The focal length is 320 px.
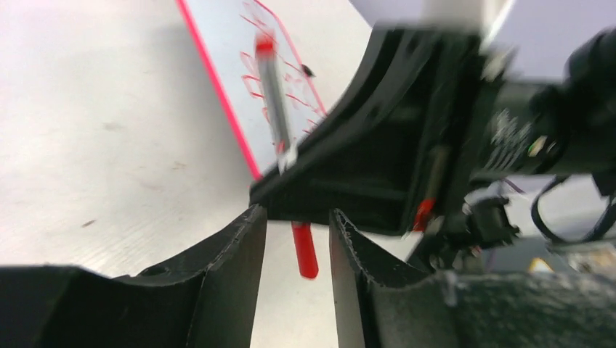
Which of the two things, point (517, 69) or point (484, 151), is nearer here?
point (484, 151)

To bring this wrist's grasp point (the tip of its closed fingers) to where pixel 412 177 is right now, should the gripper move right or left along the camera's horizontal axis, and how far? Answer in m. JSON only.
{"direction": "right", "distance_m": 0.055}

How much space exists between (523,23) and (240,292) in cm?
75.6

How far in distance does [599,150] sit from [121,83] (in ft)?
1.666

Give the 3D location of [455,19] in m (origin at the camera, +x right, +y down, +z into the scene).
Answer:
(0.068, -0.073, 0.143)

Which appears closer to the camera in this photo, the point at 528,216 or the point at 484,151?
the point at 484,151

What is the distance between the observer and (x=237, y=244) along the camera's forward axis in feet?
0.315

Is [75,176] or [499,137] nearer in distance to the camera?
[499,137]

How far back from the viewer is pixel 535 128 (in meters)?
0.152

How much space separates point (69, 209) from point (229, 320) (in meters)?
0.369

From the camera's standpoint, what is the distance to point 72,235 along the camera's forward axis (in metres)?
0.349

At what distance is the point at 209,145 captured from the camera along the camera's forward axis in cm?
46.3

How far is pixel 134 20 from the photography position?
0.480m

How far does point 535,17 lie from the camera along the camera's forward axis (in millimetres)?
592

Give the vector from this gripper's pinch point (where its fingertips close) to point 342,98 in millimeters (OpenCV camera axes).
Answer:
(25, -61, 23)

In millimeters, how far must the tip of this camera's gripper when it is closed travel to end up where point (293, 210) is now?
15

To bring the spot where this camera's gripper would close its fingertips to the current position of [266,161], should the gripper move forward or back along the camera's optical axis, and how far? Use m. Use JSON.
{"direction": "forward", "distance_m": 0.160}

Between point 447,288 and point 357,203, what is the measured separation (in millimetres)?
132

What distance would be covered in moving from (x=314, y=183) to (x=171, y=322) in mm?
110

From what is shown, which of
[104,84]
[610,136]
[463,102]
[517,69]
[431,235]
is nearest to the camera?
[463,102]

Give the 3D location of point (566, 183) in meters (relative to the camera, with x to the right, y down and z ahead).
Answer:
(0.354, 0.008, 0.422)

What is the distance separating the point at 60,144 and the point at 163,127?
12.0cm

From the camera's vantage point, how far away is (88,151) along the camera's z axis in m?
0.387

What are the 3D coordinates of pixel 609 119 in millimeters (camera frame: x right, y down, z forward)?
(144, -27, 147)

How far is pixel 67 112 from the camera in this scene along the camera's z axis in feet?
1.285

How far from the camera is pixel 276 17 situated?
57.3 cm

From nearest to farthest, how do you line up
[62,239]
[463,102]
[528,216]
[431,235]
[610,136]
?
[463,102], [610,136], [62,239], [528,216], [431,235]
